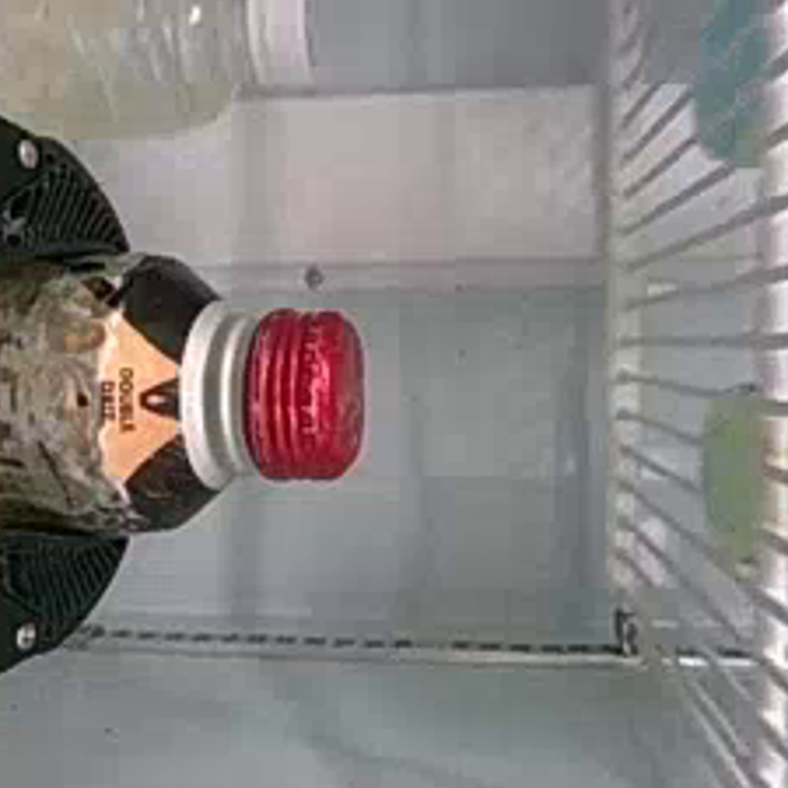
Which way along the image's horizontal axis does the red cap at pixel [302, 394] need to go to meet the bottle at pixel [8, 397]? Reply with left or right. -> Left.
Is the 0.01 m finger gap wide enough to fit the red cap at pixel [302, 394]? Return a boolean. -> False
